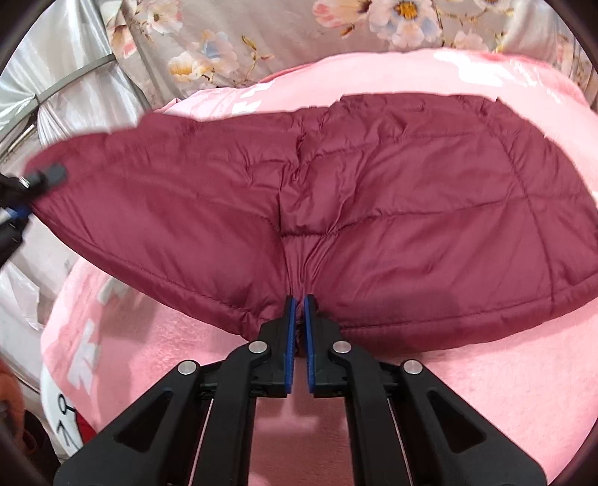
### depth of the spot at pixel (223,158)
182 mm

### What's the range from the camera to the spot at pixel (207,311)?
119 mm

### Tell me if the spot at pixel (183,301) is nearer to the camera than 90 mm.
nope

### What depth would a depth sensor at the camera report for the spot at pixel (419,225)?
111 mm

